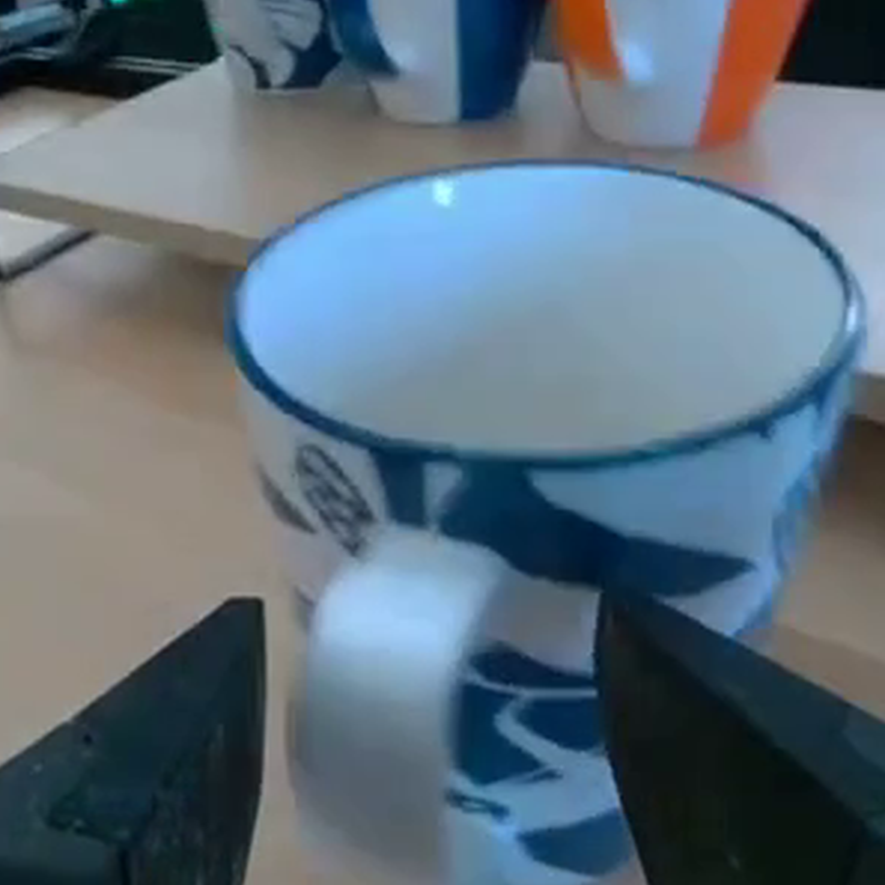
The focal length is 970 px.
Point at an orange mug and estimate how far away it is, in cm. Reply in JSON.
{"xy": [677, 7], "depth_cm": 28.9}
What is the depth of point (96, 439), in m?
0.309
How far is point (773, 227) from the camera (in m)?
0.136
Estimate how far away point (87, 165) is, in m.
0.381
